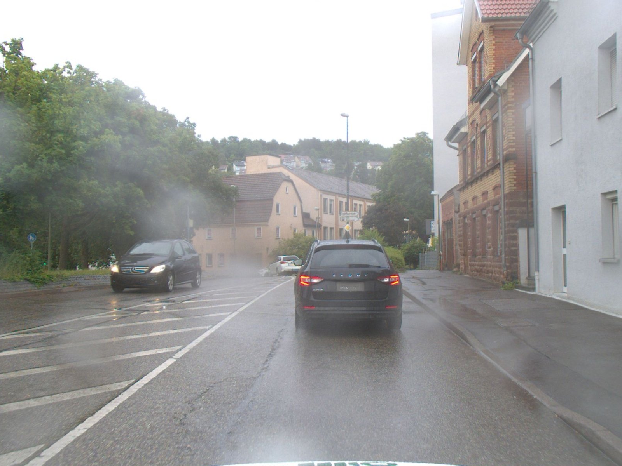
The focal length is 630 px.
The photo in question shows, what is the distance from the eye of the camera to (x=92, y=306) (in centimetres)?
1404

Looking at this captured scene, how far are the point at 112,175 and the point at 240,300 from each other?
592 inches

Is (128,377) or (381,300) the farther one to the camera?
(381,300)

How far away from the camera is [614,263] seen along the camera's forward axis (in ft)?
36.3

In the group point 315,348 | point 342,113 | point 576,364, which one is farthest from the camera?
point 342,113

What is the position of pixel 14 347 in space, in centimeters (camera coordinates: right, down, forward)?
(-412, 151, 875)

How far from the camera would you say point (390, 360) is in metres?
8.37

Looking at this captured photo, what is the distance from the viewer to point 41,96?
2077 centimetres

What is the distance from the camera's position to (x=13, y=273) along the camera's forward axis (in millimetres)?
17786

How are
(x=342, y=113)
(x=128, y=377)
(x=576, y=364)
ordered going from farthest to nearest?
(x=342, y=113) > (x=576, y=364) > (x=128, y=377)

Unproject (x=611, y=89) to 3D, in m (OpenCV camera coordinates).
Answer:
(5.55, -2.53, 11.52)

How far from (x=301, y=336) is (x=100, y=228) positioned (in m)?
26.4

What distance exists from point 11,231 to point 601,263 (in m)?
15.6

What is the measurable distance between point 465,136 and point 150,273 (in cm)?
1419

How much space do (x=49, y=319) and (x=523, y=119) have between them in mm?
13995

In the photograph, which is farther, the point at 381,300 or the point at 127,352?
the point at 381,300

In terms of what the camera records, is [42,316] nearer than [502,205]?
Yes

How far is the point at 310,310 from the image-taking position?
9.33m

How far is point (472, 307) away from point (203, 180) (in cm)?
3808

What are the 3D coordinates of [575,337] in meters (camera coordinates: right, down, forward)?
(3.77, 1.42, 8.91)

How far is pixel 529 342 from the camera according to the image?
346 inches

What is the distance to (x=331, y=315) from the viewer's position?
929 cm

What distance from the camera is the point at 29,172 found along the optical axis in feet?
56.6
